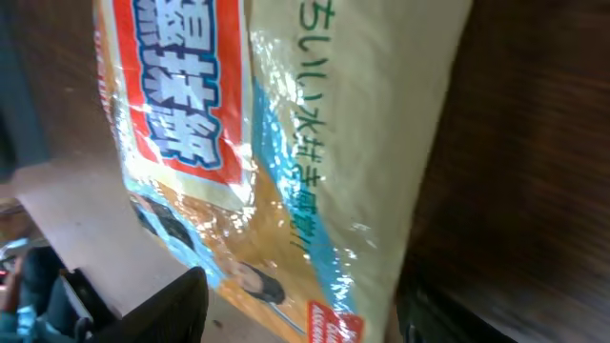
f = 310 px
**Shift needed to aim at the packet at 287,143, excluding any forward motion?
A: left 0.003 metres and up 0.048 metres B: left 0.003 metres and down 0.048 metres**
A

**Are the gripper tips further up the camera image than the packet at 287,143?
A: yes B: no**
B

